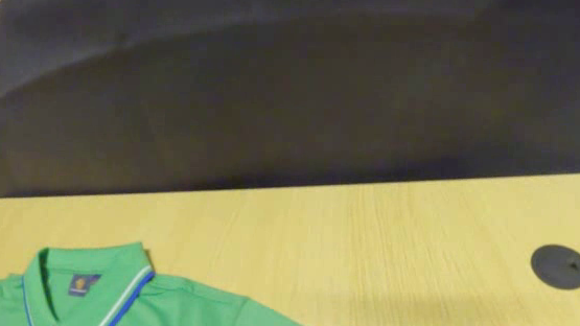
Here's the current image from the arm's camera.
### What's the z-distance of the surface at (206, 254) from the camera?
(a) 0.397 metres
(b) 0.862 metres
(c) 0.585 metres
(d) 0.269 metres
(d)

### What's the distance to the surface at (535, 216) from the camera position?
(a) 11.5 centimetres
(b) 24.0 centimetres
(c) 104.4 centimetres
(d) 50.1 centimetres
(b)

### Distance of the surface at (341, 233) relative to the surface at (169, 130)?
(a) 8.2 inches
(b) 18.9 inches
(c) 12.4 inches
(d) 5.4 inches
(a)

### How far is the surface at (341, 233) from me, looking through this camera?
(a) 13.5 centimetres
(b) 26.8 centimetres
(b)

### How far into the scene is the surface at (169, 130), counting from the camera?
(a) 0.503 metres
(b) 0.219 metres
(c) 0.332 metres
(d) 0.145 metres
(c)

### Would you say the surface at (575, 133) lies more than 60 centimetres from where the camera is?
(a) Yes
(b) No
(b)

